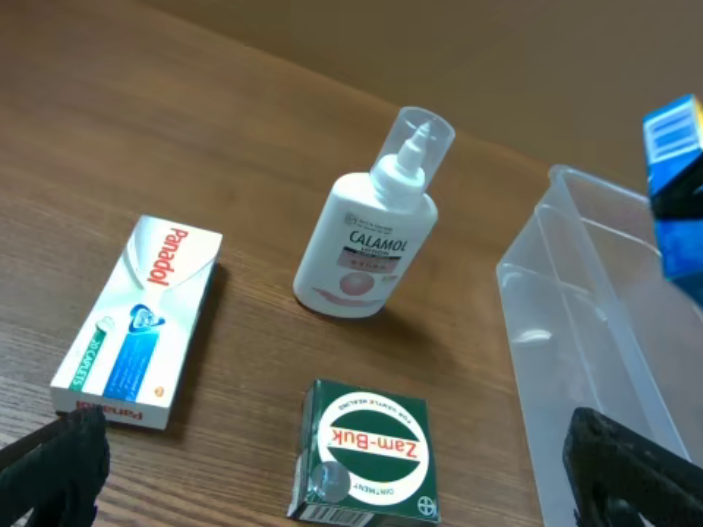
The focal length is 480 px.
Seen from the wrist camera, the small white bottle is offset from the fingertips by 2.0 cm to the right.
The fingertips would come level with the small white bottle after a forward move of 16.7 cm.
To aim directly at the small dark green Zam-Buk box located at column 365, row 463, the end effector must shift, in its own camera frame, down.
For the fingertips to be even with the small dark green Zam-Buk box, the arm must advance 8.6 cm.
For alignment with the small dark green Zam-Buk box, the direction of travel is right.
